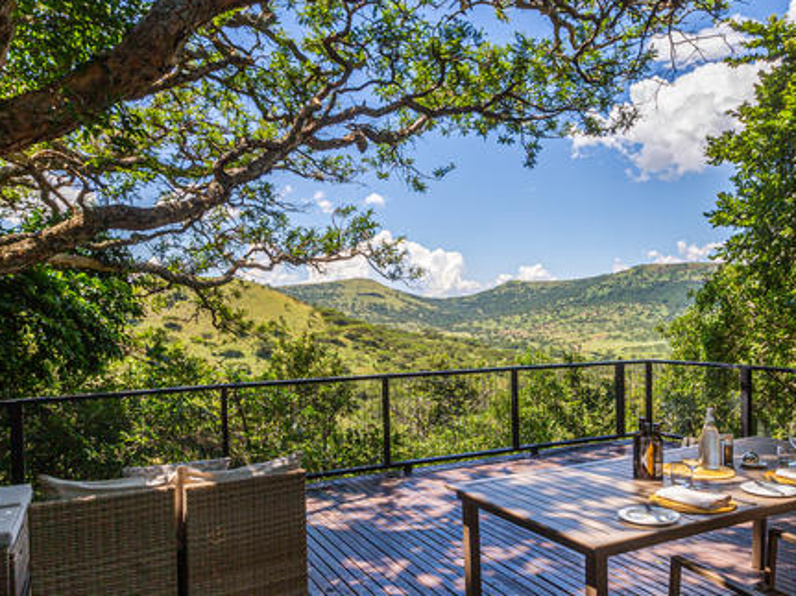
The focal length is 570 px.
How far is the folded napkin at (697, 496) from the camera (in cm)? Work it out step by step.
Opposite edges: (652, 495), (733, 501)
Physical span ≈ 29.8 cm
Apparent span = √((733 - 652)² + (501 - 495)²) = 81 px
Depth = focal length × physical span / apparent span = 570 × 29.8 / 81 = 209.7 cm
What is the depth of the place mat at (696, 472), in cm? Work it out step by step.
Opposite edges: (663, 471), (736, 472)
Physical span ≈ 30.1 cm
Apparent span = √((736 - 663)² + (472 - 471)²) = 73 px
Depth = focal length × physical span / apparent span = 570 × 30.1 / 73 = 235.0 cm
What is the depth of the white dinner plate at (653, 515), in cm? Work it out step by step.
Opposite edges: (616, 513), (682, 518)
Physical span ≈ 23.2 cm
Apparent span = √((682 - 616)² + (518 - 513)²) = 66 px
Depth = focal length × physical span / apparent span = 570 × 23.2 / 66 = 200.4 cm
